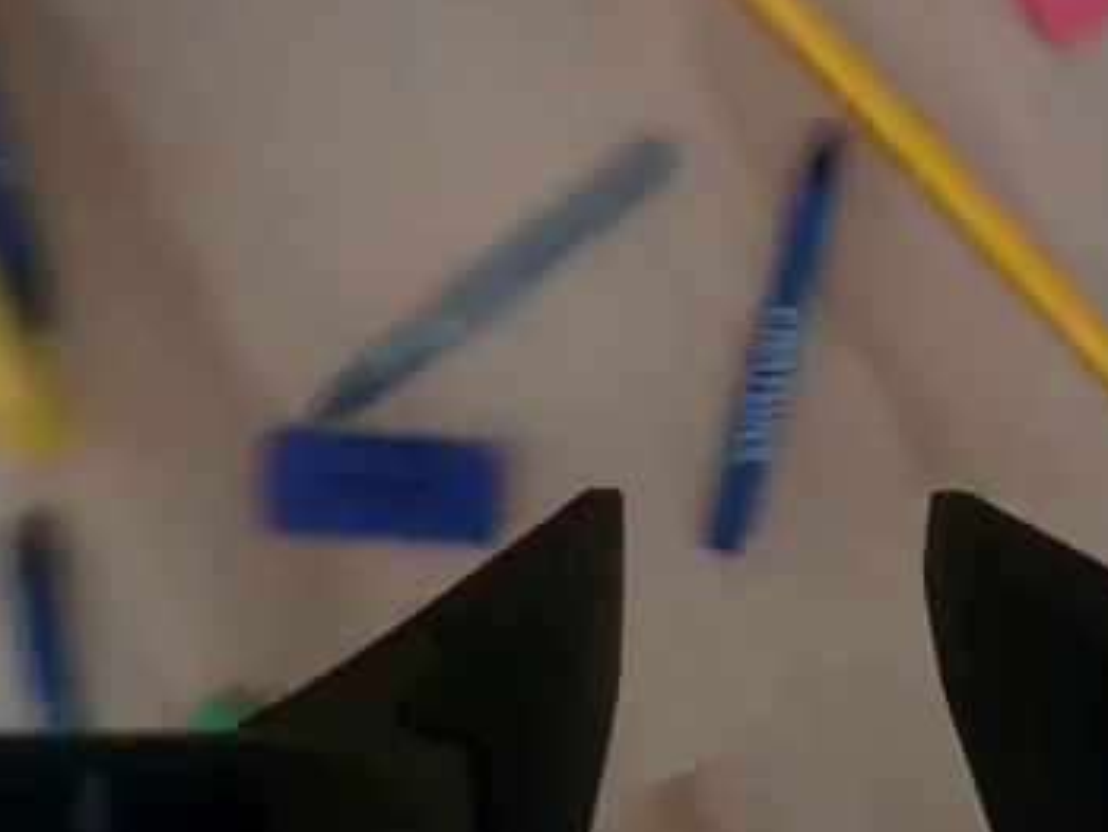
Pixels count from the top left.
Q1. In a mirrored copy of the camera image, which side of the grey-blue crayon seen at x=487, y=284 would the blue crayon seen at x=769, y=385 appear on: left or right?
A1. Left

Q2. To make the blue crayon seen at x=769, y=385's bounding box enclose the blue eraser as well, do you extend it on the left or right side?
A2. Left

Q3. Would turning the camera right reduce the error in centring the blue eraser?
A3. No

